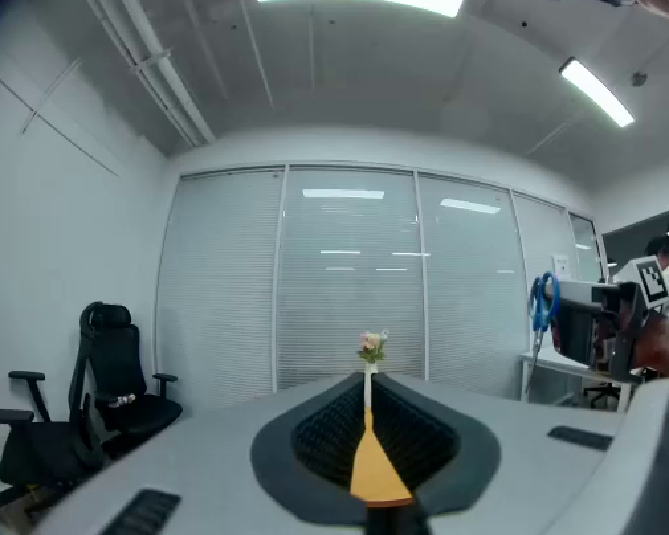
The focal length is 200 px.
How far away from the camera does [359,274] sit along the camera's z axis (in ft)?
4.699

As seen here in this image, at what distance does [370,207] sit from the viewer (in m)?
1.535

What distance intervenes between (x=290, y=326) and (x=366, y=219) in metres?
0.977

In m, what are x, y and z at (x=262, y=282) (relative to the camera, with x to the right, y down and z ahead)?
(-0.523, 0.108, 1.437)

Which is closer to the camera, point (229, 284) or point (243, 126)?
point (229, 284)

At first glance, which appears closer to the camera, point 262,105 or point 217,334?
point 217,334

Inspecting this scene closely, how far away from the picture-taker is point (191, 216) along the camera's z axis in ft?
5.117

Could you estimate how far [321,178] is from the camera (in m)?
1.602

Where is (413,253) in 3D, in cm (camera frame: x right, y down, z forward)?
(60.5, -11.1, 145.0)

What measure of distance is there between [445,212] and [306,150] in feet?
4.338

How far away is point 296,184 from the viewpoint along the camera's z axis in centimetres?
159.4

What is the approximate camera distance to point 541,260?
1.410 meters

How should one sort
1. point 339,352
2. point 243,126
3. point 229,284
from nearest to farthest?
point 339,352 → point 229,284 → point 243,126

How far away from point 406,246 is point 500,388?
1505 mm

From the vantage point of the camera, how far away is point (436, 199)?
154.1cm

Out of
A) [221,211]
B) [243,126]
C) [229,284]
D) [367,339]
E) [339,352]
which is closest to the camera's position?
[367,339]

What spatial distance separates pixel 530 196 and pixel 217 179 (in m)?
3.196

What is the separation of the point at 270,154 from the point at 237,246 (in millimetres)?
869

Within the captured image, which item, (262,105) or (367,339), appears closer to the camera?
(367,339)

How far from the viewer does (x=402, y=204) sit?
153.5 centimetres

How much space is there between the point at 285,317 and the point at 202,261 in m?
0.820

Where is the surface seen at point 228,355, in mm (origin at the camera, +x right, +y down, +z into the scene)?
(-796, 638, 1337)

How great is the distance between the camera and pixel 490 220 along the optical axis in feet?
4.920
